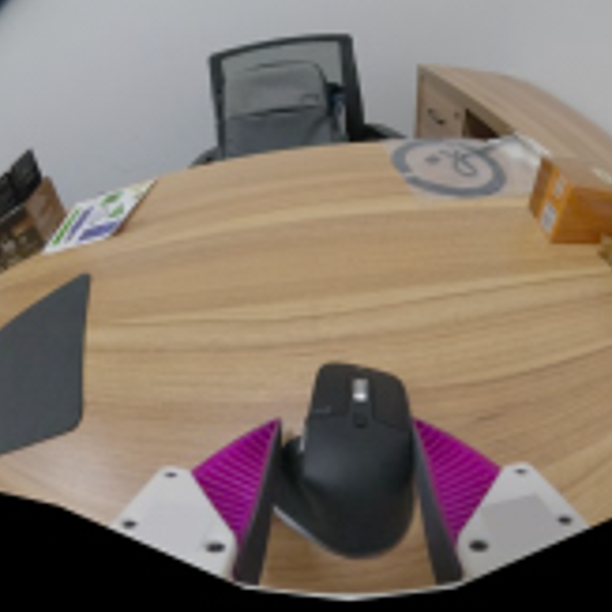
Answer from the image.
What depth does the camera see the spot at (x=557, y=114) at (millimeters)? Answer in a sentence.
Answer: Seen from the camera, the spot at (x=557, y=114) lies at a depth of 574 mm.
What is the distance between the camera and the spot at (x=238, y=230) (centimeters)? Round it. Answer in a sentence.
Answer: The range from the camera to the spot at (x=238, y=230) is 34 cm.
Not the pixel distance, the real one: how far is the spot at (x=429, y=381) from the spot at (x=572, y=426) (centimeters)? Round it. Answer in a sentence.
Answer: A string stretched from the spot at (x=429, y=381) to the spot at (x=572, y=426) would measure 12 cm.
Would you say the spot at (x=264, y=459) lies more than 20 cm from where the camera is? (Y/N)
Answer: N
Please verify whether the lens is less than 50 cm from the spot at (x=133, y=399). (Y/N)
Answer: Y
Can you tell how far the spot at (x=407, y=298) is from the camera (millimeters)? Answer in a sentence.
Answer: Relative to the camera, the spot at (x=407, y=298) sits at a depth of 257 mm.
